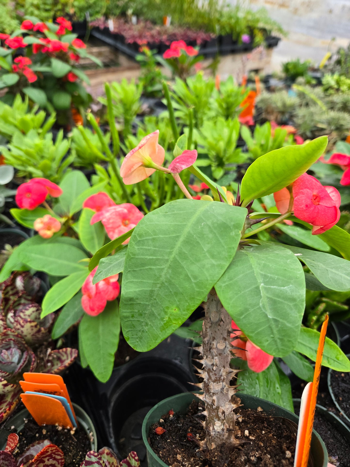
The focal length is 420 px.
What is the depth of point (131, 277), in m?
0.21
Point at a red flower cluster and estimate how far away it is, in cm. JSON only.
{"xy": [311, 203], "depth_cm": 22.7}
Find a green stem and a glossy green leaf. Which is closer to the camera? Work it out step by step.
Green stem: at (112, 121), depth ≈ 41.7 cm
Glossy green leaf: at (175, 265), depth ≈ 20.9 cm
Depths: 20.9 < 41.7
Closer to the camera: glossy green leaf
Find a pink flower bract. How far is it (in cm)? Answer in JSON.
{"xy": [141, 157], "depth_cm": 25.0}
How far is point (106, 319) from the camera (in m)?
0.38
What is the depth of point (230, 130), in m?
0.55
